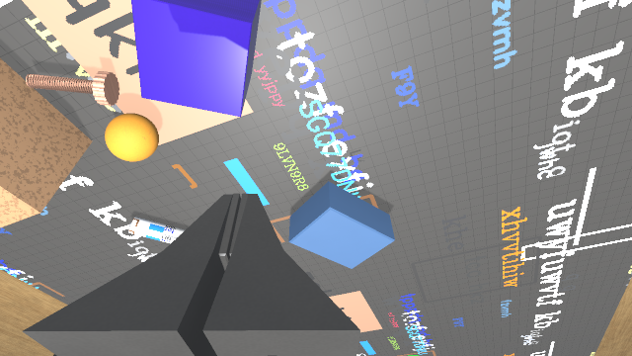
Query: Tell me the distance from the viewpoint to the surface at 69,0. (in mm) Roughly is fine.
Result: Approx. 180 mm.
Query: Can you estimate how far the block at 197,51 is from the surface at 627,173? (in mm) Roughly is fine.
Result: Approx. 322 mm.
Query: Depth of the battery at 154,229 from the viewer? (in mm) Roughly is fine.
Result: Approx. 295 mm.
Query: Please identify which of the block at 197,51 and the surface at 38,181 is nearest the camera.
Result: The block at 197,51.
